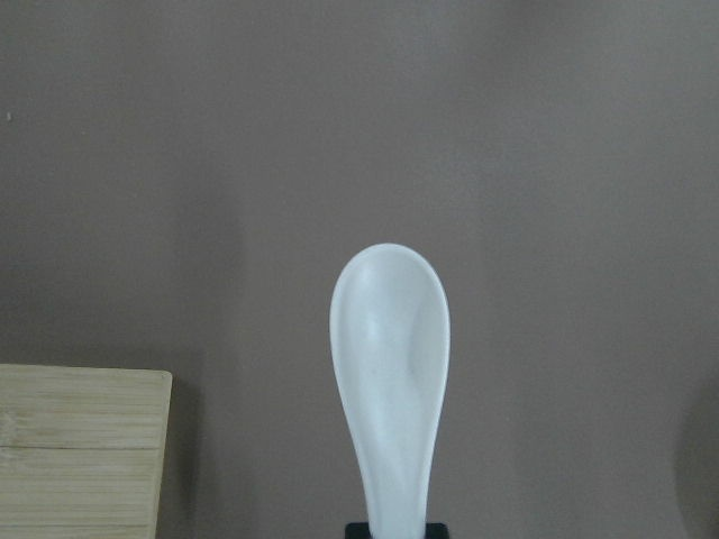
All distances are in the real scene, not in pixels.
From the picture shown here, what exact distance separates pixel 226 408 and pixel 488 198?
180 mm

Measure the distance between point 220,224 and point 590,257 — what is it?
208 millimetres

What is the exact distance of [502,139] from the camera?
30.8cm

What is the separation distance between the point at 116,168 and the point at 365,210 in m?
0.128

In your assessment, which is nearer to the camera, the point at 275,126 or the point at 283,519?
the point at 283,519

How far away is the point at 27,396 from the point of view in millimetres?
220

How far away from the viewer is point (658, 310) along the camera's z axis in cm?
30.5

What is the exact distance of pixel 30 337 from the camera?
238mm

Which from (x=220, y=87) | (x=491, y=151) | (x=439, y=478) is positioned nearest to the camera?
(x=439, y=478)

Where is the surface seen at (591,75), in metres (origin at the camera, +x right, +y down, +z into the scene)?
(0.147, -0.125, 0.330)

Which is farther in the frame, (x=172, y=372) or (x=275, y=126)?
(x=275, y=126)

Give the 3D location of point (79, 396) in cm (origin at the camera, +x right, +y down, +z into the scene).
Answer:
(-12.0, 5.3, 22.4)

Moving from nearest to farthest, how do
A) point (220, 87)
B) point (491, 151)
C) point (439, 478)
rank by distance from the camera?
point (439, 478) → point (220, 87) → point (491, 151)

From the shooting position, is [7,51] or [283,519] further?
[7,51]

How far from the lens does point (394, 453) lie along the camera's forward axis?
0.503 ft

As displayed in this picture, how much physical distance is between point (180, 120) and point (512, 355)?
21.6cm

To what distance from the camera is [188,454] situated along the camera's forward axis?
0.789 ft

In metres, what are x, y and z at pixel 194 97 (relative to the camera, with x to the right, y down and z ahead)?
(-0.088, -0.093, 0.277)

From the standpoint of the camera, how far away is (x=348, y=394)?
0.165 metres

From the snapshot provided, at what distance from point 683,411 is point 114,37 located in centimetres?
37.3

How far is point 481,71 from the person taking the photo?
315 mm

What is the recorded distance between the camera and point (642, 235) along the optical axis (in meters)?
0.313

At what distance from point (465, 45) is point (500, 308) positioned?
6.33 inches
